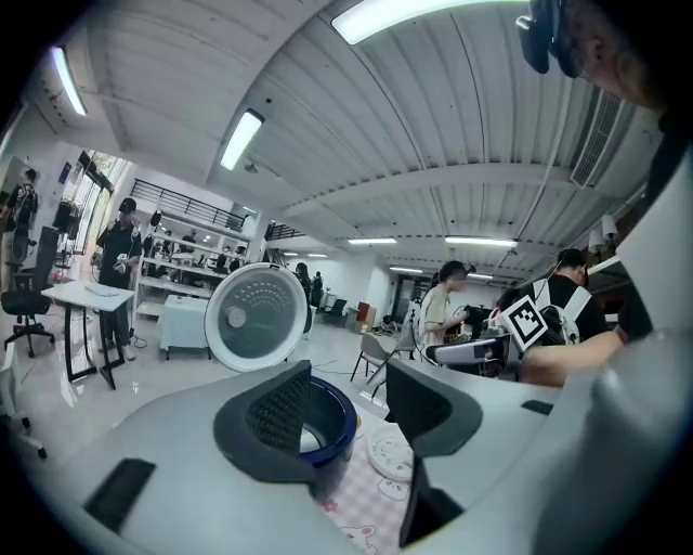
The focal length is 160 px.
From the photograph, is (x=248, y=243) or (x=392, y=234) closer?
(x=248, y=243)

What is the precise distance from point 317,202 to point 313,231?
4.903ft

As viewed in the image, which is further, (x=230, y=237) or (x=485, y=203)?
(x=230, y=237)

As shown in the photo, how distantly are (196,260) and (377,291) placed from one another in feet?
14.95

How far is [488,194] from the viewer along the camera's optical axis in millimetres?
1656

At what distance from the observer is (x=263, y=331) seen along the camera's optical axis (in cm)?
39.0

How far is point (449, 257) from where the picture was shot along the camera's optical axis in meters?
4.21

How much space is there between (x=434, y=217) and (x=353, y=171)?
5.552ft

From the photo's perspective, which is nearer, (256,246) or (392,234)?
(256,246)

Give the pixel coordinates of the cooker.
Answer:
(328, 418)

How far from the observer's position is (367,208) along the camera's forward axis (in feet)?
9.98

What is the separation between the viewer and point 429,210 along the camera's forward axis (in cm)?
256.3

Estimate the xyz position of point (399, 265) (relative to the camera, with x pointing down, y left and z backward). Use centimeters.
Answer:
(-46.4, -169.6, -494.0)

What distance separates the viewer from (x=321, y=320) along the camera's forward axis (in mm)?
5162

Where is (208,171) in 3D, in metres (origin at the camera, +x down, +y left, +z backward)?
(-1.868, 2.341, -2.039)

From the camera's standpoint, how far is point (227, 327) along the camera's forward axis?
12.29 inches

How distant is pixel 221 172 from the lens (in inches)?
93.70

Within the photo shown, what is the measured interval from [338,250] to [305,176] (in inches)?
106.61
